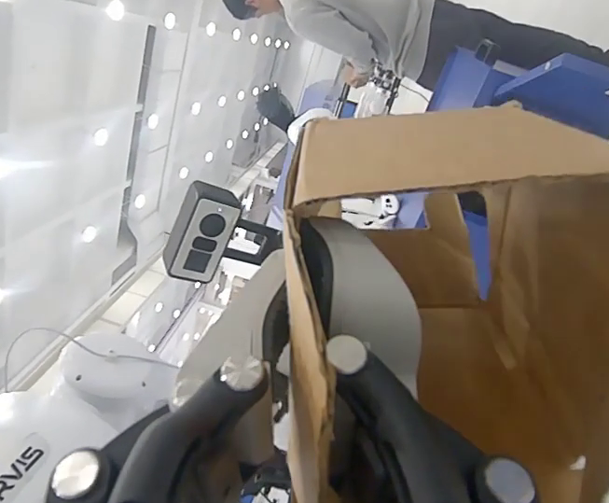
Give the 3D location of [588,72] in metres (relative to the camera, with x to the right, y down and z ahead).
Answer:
(0.463, -0.290, 0.729)

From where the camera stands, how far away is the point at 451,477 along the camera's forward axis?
0.223 ft

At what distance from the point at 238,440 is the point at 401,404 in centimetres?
3.1

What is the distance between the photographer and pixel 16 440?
1.001ft

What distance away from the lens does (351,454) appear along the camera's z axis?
0.089 meters

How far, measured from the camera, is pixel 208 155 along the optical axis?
7007 millimetres

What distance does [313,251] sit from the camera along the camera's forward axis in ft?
0.388

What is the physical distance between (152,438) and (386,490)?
41 millimetres

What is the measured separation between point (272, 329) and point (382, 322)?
0.025 metres

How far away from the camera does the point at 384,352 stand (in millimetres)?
99

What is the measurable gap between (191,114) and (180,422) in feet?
23.806

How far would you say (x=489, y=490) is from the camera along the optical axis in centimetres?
6.9

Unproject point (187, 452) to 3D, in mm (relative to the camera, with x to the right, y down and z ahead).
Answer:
(-19, 34, 74)

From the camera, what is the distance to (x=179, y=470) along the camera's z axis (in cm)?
7.0

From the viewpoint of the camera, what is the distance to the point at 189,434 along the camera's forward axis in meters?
0.076

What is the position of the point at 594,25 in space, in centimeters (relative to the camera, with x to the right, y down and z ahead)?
(145.7, -112.7, 223.3)
